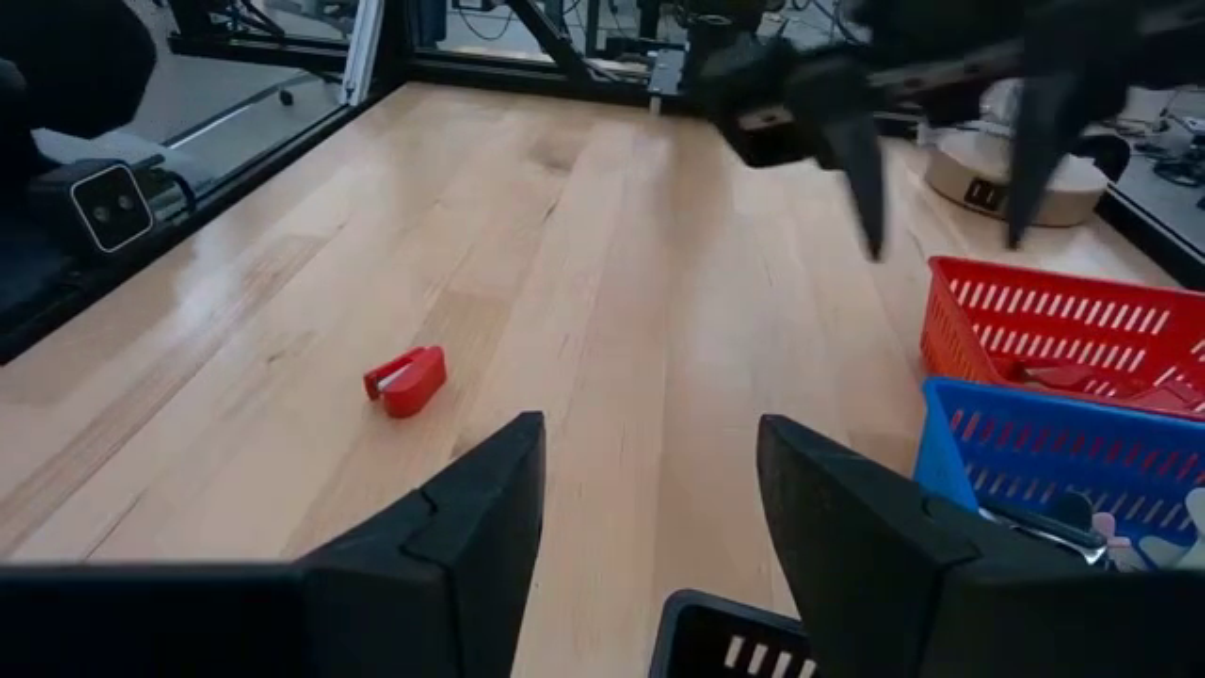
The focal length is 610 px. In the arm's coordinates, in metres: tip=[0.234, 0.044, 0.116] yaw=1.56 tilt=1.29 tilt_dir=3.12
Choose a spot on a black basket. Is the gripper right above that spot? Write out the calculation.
Black basket: at (722, 639)
Going straight down, the gripper lands: below the picture
Offset right in the picture ≈ 0.030 m
Offset up in the picture ≈ 0.010 m
Picture right, in the arm's axes = (cos(yaw), sin(yaw)) = (cos(1.56), sin(1.56)) = (0.011, 1.000)
Picture up, in the arm's axes = (-sin(yaw), cos(yaw)) = (-1.000, 0.011)
Move = offset right · picture right + offset up · picture up = 0.030 · (0.011, 1.000) + 0.010 · (-1.000, 0.011) = (-0.010, 0.030) m
Target = tip + move = (0.234, 0.044) + (-0.010, 0.030) = (0.224, 0.074) m
Length of the move = √((-0.010)² + 0.030²) = 0.032 m
Lined up (within 0.02 m)? 0.032 ≥ 0.02, so no
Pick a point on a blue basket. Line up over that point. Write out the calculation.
Blue basket: at (1019, 445)
Going straight down, the gripper lands: below the picture
Offset right in the picture ≈ 0.174 m
Offset up in the picture ≈ 0.103 m
Picture right, in the arm's axes = (cos(yaw), sin(yaw)) = (cos(1.56), sin(1.56)) = (0.011, 1.000)
Picture up, in the arm's axes = (-sin(yaw), cos(yaw)) = (-1.000, 0.011)
Move = offset right · picture right + offset up · picture up = 0.174 · (0.011, 1.000) + 0.103 · (-1.000, 0.011) = (-0.101, 0.175) m
Target = tip + move = (0.234, 0.044) + (-0.101, 0.175) = (0.133, 0.219) m
Length of the move = √((-0.101)² + 0.175²) = 0.202 m
Lined up before moving (within 0.02 m)? 0.202 ≥ 0.02, so no
